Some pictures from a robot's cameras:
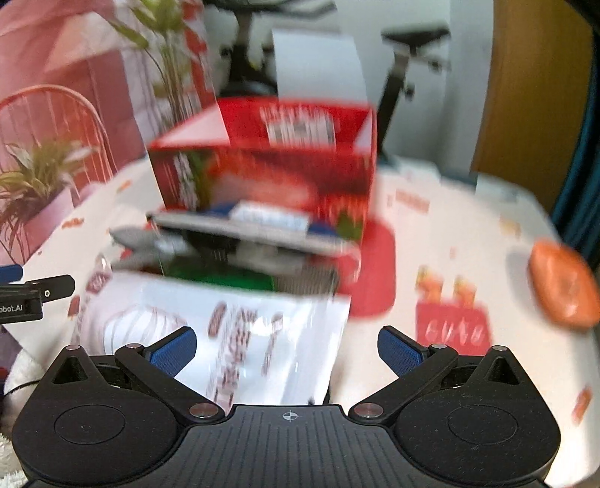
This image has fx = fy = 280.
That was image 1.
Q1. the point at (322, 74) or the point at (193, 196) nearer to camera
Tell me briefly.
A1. the point at (193, 196)

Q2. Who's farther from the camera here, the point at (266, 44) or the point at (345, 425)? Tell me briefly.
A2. The point at (266, 44) is the farther one.

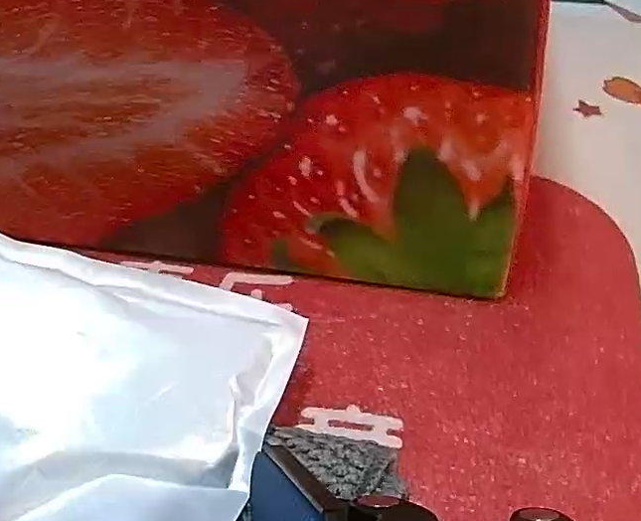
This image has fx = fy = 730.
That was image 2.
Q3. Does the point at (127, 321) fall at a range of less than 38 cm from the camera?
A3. yes

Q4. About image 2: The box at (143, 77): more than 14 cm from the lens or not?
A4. yes

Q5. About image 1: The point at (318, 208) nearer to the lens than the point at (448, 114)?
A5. yes

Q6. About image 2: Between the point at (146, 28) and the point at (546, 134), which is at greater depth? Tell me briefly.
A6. The point at (546, 134) is more distant.

